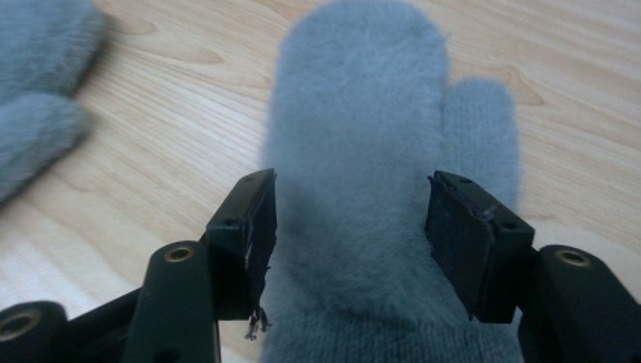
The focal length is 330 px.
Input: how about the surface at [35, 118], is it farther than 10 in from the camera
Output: No
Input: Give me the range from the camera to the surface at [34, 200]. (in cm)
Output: Close to 14.6 cm.
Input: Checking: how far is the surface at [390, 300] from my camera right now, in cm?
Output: Depth: 9.5 cm.
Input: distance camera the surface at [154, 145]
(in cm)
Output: About 15.9 cm from the camera.
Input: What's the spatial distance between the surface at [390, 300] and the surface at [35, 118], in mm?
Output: Somewhere around 163 mm.
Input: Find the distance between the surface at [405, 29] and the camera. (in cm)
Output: The camera is 15.3 cm from the surface at [405, 29].
